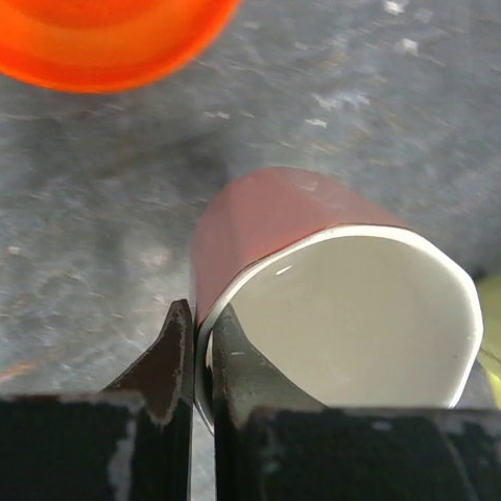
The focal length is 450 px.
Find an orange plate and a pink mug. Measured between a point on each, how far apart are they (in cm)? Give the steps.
Orange plate: at (76, 46), depth: about 18.4 cm
Pink mug: at (353, 300), depth: about 17.0 cm
Gap across the image: about 14.9 cm
Depth gap = 18.4 - 17.0 = 1.4 cm
Total distance = sqrt(gap across the image^2 + depth gap^2) = sqrt(14.9^2 + 1.4^2) = 15.0 cm
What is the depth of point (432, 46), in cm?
26.6
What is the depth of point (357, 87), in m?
0.256
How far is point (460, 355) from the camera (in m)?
0.138
